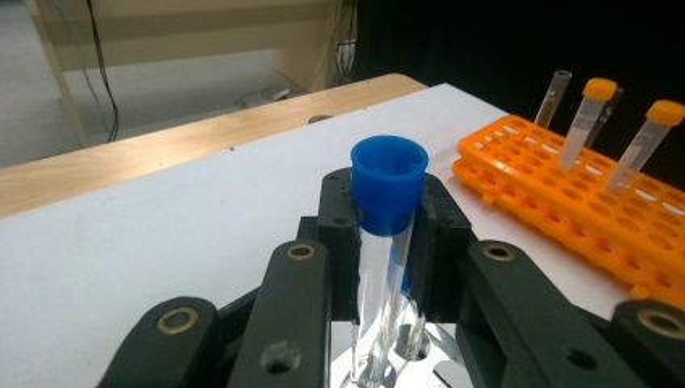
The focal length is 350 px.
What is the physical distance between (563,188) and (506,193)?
4.9 centimetres

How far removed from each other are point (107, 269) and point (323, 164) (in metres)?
0.21

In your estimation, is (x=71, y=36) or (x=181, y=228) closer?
(x=181, y=228)

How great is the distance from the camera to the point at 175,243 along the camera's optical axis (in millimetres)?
268

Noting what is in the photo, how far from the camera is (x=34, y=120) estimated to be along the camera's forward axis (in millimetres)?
1543

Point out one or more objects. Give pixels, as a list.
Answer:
- blue-capped tube (390,173)
- metal rack (420,356)

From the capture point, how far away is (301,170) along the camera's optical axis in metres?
0.36

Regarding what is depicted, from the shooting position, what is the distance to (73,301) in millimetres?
222

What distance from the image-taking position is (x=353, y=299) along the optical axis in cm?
8.6

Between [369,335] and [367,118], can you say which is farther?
[367,118]

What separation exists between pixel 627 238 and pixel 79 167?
1.634 feet

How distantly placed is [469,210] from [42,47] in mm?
1447

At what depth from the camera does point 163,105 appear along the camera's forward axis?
1681 millimetres

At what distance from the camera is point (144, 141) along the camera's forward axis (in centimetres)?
39.9

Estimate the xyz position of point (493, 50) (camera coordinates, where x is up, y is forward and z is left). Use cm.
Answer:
(45.9, 111.9, -48.5)

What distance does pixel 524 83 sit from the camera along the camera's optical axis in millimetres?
1067

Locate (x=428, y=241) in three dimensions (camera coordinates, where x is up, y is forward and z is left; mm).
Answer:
(-11, 81, -20)

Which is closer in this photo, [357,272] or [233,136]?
[357,272]
